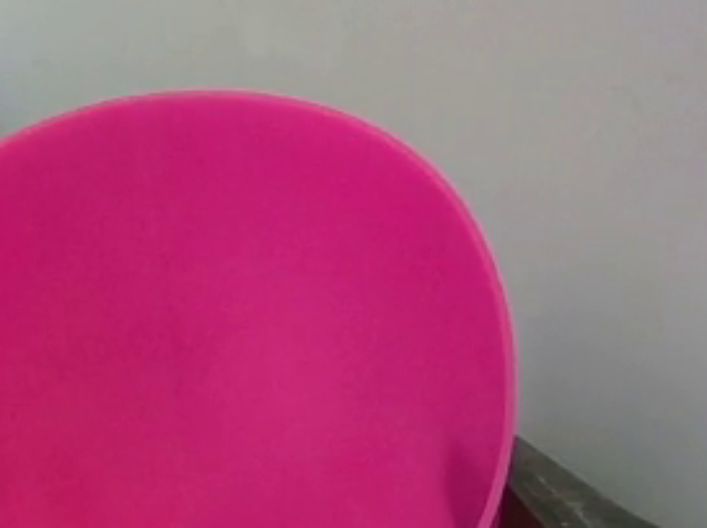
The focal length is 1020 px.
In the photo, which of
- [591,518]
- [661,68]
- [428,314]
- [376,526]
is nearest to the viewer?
[591,518]

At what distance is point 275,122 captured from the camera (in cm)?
12.9

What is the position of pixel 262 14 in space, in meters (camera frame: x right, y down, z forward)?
(-0.027, -0.072, 0.301)

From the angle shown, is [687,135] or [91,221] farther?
[687,135]

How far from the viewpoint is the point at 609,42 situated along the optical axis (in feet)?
0.773

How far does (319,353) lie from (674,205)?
13.5cm

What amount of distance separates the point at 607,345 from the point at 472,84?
8.4 cm

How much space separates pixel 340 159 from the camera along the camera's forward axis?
0.128m

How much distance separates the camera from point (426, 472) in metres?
0.142

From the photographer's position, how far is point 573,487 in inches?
4.67

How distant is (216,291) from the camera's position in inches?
5.64

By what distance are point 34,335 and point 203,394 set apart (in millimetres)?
29

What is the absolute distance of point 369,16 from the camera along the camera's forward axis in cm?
27.6

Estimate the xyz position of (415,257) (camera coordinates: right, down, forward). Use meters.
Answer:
(0.007, -0.001, 0.127)

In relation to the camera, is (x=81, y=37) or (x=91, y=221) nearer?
(x=91, y=221)

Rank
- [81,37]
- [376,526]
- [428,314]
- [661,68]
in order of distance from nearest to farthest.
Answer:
[428,314] < [376,526] < [661,68] < [81,37]

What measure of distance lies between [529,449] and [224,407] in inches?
1.84

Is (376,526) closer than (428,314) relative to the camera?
No

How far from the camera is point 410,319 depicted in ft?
0.438

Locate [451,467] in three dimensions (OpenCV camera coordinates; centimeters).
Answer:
(1.3, 2.7, 13.5)

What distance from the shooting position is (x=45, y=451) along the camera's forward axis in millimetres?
142

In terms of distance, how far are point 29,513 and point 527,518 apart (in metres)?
0.071

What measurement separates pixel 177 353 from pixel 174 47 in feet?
0.689
